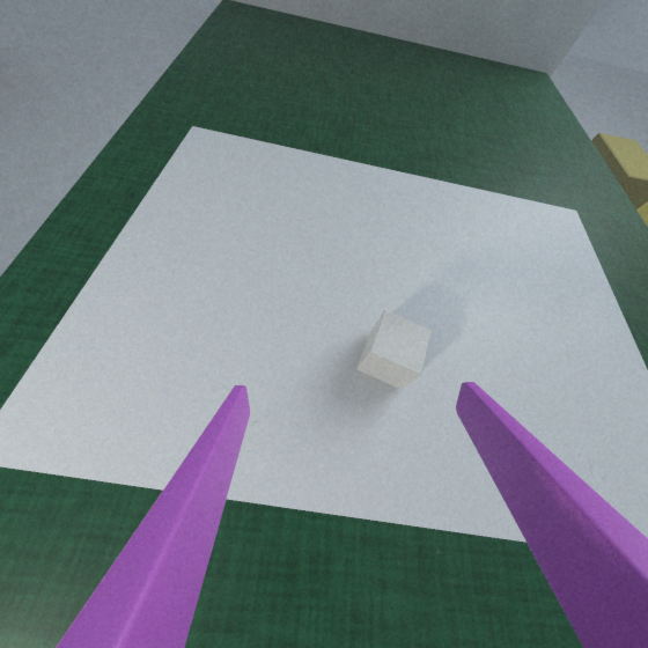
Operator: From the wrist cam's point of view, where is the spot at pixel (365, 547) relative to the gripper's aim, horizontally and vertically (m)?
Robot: Right by 0.012 m, down by 0.109 m.
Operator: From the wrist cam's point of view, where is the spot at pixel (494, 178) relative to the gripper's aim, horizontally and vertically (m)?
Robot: Right by 0.196 m, up by 0.077 m.
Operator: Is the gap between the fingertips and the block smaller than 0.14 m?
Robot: Yes.
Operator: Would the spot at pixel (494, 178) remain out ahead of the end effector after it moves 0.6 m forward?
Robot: No.
